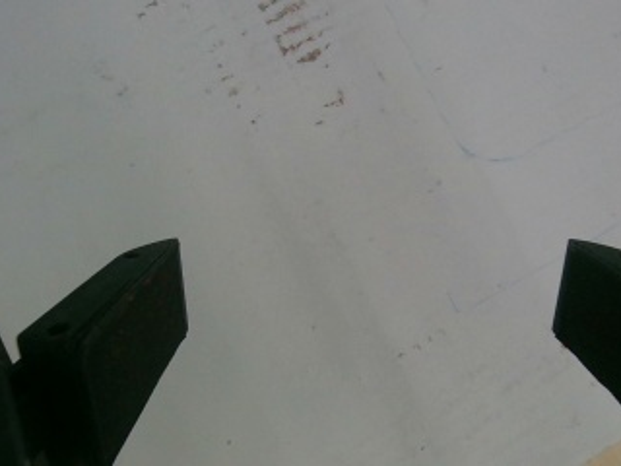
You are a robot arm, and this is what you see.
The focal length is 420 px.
In this picture, how far from the camera is point (x=379, y=185)? Give it in meters. Round it.

Looks like 0.27 m.

I want to know how far point (x=532, y=206) is from point (x=152, y=26). Give it in meters. Round it.

roughly 0.27 m

Give the depth of point (x=301, y=325) relative to the camera. Give it in meters. Round it.

About 0.26 m from the camera.

Using depth, how far is point (x=315, y=412) from point (x=301, y=325)? Give it in meters. Round it.

0.05 m or so.

Give the depth of point (x=315, y=412) relative to the camera. Give it in meters. Round it.

0.25 m.

At what distance from the camera does point (x=84, y=65) appear? Give it in meters. Round it.

It's about 0.26 m away.

Where along the depth axis is point (x=152, y=26), counting from the camera? Give it in meters. Round it.

It's 0.27 m away.

